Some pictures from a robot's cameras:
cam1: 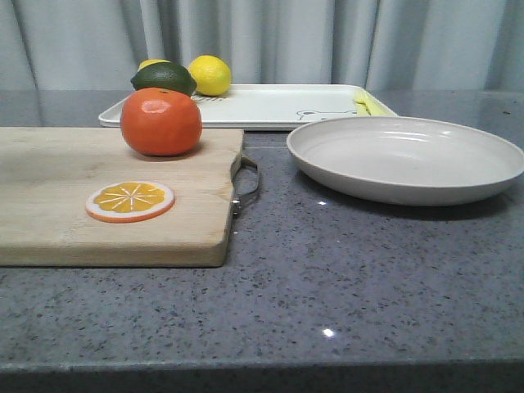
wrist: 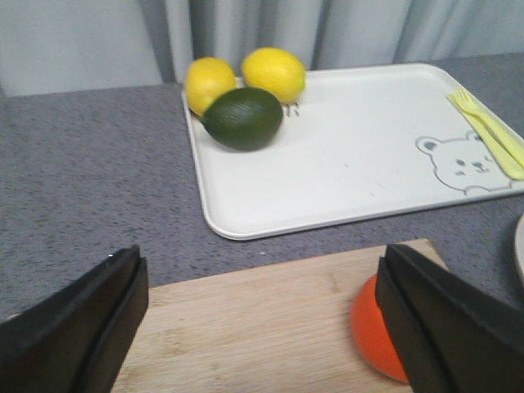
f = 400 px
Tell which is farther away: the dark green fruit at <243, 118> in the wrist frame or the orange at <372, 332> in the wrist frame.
the dark green fruit
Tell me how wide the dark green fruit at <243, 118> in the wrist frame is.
roughly 7.5 centimetres
